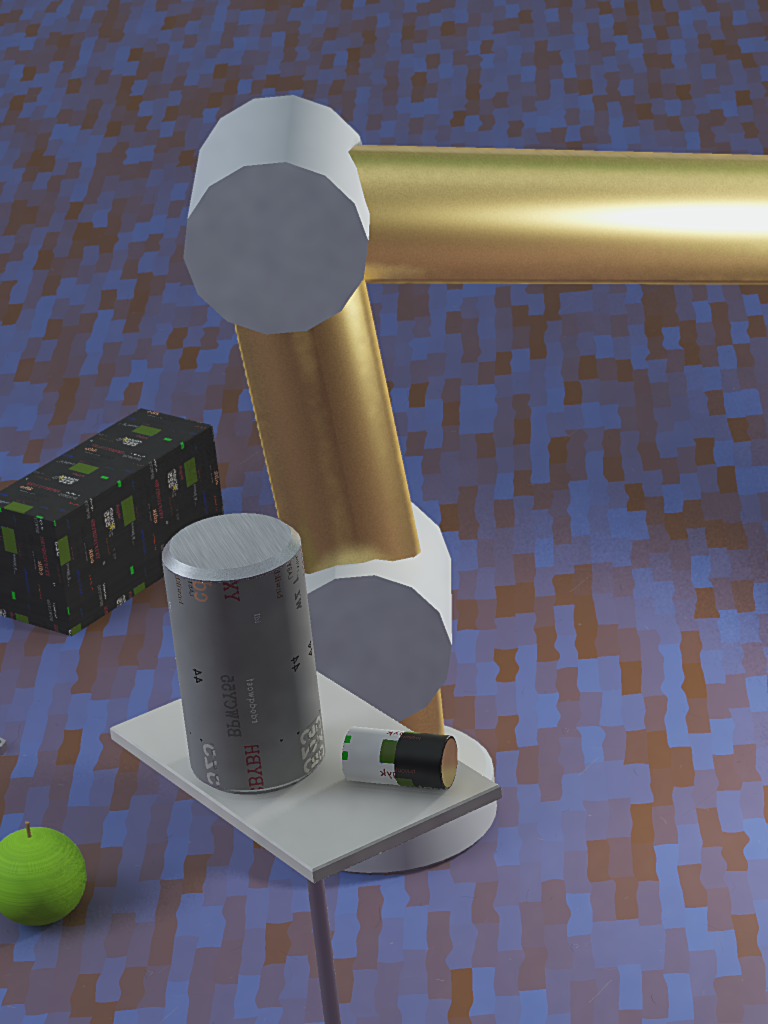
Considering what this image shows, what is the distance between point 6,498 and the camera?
235.7 centimetres

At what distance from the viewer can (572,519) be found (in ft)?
8.035

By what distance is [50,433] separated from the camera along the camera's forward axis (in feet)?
8.780

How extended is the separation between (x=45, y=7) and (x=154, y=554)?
1.449 meters

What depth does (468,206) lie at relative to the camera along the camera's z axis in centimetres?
192.9

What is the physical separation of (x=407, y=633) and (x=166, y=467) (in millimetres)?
475

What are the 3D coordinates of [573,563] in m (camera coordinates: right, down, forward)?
(0.136, 0.037, 2.386)

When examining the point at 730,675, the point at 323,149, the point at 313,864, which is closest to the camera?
the point at 313,864

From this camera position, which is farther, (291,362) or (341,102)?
(341,102)

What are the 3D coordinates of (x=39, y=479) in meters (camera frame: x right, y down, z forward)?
(-0.246, -0.023, 2.380)

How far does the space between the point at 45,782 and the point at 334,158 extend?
0.516 meters

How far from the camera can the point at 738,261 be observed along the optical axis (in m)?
2.030

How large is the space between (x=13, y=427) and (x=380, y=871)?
0.779m

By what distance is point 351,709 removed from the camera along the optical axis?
166.3cm

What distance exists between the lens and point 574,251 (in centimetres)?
197.2

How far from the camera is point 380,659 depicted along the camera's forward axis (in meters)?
1.981

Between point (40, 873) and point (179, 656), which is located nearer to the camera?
point (179, 656)

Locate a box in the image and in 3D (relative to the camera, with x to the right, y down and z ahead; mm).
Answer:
(103,519), at (-199, 5, 2359)
